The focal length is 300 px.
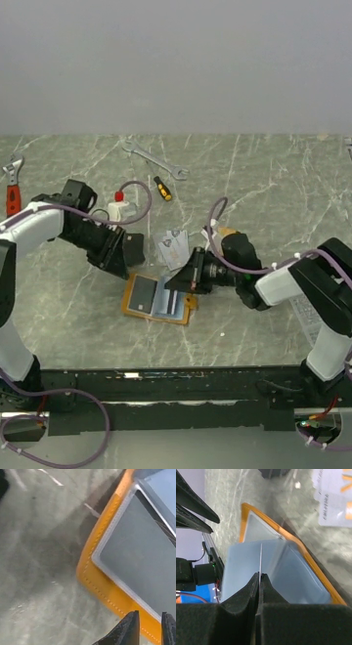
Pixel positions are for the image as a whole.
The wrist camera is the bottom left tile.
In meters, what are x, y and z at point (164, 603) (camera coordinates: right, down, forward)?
(0.050, 0.030, 0.187)

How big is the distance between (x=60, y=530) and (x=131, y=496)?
0.149 ft

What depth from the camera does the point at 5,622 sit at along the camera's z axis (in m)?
0.174

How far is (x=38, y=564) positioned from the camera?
6.96 inches

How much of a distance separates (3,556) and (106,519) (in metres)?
0.057

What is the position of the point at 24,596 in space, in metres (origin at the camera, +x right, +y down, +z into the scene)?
(-0.034, 0.022, 0.177)

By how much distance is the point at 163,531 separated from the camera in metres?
0.187

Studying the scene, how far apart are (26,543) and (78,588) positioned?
41 mm

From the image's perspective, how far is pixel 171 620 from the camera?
4.78 inches

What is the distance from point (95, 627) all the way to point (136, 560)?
0.188 feet

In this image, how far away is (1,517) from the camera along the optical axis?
165 millimetres

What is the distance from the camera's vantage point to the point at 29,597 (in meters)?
0.178

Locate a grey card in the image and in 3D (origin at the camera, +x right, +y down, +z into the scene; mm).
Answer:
(146, 556), at (36, -1, 178)

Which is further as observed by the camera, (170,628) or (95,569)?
(95,569)

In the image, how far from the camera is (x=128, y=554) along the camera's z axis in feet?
0.561

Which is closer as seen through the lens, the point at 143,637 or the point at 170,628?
the point at 170,628

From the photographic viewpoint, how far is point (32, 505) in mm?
170

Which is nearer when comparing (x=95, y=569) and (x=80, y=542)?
(x=95, y=569)
